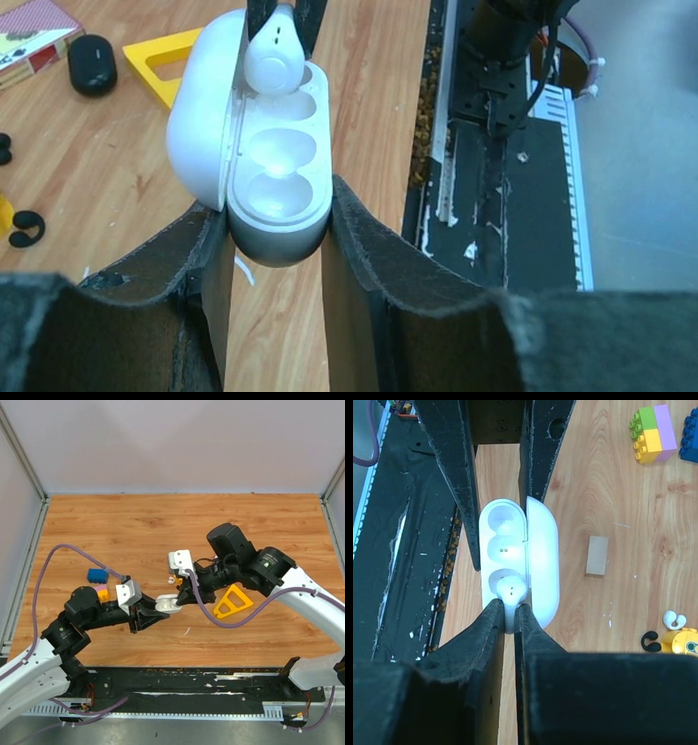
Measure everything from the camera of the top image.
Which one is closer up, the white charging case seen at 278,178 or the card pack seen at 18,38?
white charging case
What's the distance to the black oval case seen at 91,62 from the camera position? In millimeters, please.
429
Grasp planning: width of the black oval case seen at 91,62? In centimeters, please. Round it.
4
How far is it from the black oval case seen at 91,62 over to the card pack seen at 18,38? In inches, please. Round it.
3
